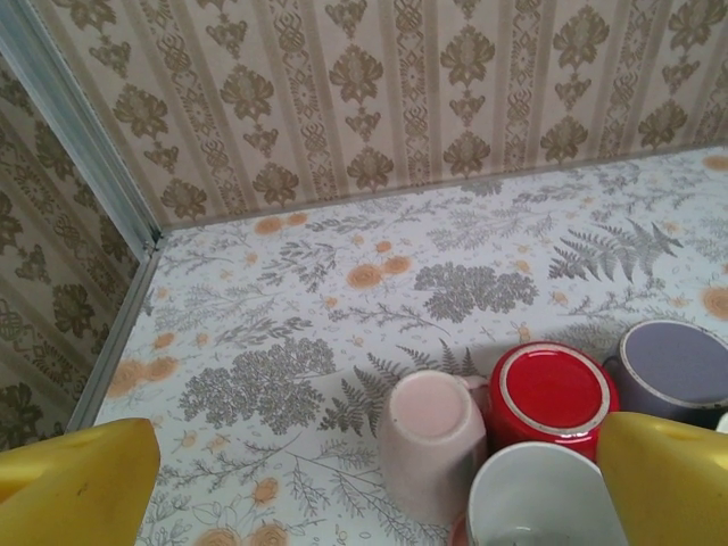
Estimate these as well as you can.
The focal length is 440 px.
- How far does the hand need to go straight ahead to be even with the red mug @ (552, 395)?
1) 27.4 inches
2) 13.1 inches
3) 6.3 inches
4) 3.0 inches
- 3
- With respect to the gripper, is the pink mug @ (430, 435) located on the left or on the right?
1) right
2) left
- 1
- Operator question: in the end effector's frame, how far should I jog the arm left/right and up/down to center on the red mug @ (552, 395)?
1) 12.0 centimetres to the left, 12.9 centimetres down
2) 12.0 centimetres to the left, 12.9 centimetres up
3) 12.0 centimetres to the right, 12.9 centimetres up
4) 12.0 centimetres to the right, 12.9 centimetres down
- 4
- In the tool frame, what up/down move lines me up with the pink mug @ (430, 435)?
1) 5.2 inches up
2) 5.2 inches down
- 2
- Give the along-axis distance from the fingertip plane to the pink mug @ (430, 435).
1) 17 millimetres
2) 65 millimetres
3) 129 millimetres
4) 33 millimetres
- 3
